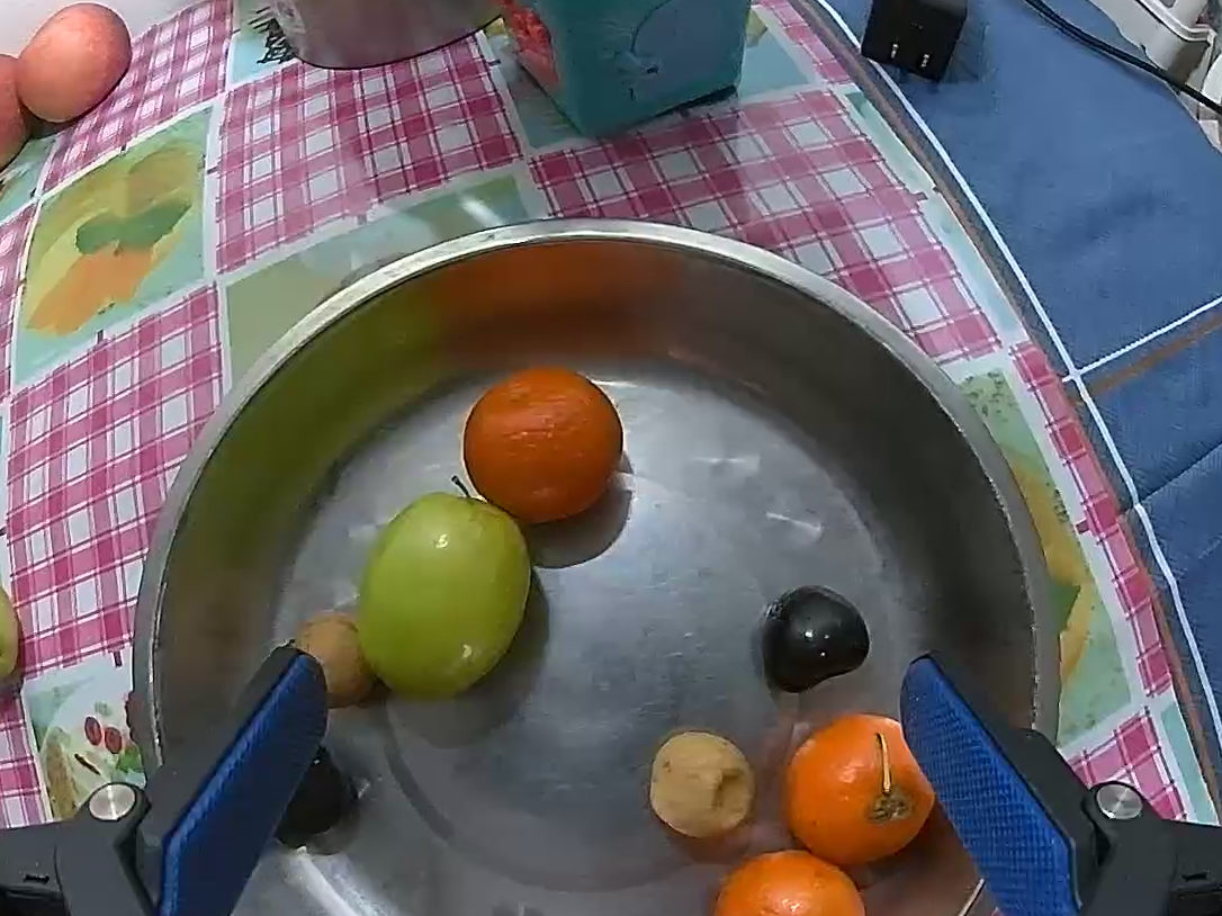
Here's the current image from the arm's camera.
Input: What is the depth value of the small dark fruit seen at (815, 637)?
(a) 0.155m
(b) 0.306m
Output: a
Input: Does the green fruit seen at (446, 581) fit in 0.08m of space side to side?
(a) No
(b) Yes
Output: b
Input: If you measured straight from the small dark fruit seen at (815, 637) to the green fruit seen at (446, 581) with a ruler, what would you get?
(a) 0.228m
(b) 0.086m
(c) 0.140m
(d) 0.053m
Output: b
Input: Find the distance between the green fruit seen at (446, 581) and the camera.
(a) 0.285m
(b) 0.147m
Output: b
